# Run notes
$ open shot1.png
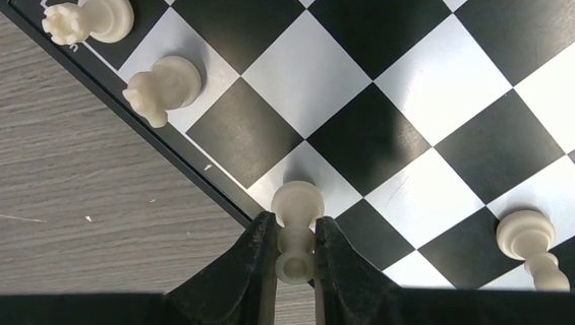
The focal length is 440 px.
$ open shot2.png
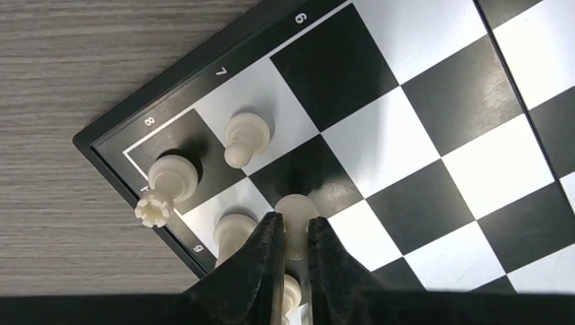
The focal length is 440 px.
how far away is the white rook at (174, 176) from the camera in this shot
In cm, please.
15.4

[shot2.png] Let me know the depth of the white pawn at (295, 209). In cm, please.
14.2

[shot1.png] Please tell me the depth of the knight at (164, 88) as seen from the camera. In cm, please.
13.6

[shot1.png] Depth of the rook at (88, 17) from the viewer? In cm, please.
13.0

